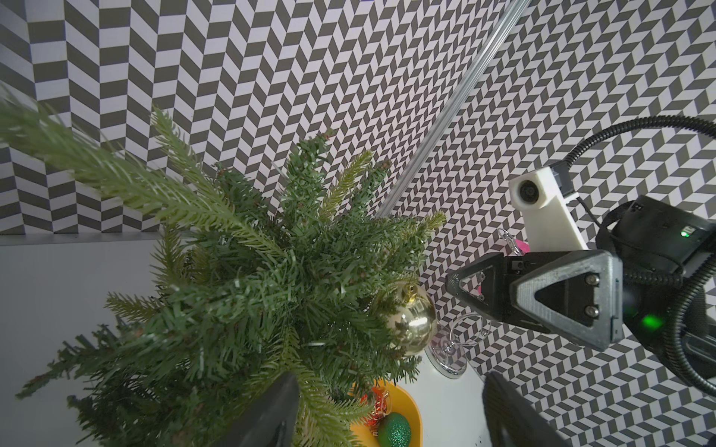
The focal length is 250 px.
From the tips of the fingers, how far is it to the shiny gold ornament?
I'd put it at 10.2cm.

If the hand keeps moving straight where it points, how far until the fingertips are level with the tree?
The tree: 4.6cm.

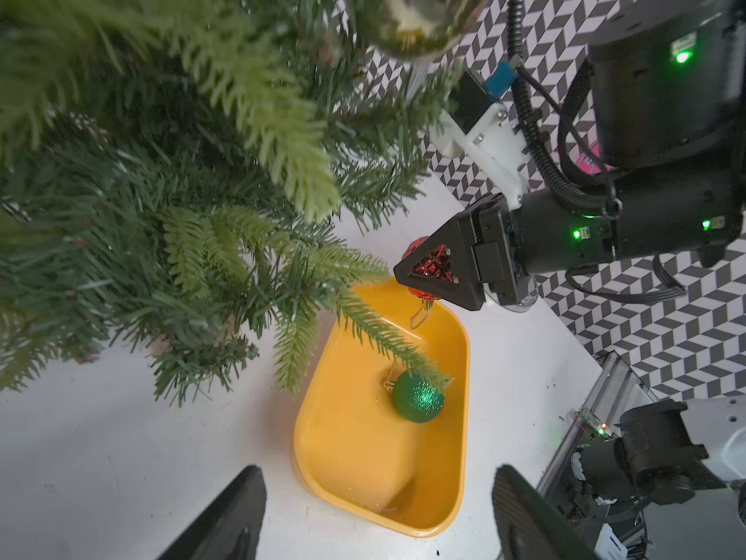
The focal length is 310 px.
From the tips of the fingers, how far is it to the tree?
I'd put it at 12.7cm.

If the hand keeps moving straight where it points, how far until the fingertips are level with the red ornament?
The red ornament: 17.1cm.

